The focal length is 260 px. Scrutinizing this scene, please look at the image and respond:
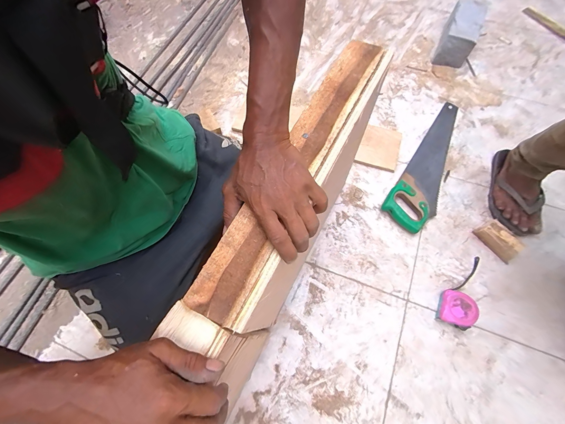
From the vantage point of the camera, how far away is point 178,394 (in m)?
0.213

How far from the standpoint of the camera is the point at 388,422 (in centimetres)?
55.2

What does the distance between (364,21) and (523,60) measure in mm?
619

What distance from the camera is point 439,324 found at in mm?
632

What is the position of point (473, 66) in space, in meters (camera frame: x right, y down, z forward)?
(0.720, -0.546, 0.983)

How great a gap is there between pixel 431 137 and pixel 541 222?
0.375 meters

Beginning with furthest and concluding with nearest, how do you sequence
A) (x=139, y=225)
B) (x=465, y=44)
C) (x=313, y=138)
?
1. (x=465, y=44)
2. (x=139, y=225)
3. (x=313, y=138)

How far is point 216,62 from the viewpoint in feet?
3.288

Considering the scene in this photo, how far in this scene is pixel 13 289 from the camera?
26.55 inches

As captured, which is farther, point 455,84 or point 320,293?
point 455,84

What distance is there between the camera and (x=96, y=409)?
0.674 feet

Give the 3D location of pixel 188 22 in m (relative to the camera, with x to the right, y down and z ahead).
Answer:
(-0.407, -0.819, 1.127)

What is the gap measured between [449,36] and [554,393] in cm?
107.3

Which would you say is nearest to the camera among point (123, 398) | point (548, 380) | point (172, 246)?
point (123, 398)

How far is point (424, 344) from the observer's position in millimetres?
614

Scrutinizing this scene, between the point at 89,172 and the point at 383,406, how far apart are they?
69.2cm

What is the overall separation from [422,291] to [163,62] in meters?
1.202

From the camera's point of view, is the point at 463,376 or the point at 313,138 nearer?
the point at 313,138

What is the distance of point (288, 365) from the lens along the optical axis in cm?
59.7

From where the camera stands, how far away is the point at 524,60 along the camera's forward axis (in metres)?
0.983

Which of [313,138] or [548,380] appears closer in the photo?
[313,138]

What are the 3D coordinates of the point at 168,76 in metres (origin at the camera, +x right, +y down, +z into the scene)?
(-0.432, -0.513, 0.992)

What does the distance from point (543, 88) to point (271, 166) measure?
1.168m
